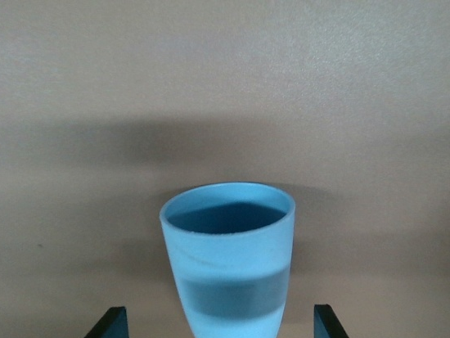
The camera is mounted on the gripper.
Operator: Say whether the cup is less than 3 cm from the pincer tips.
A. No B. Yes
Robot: B
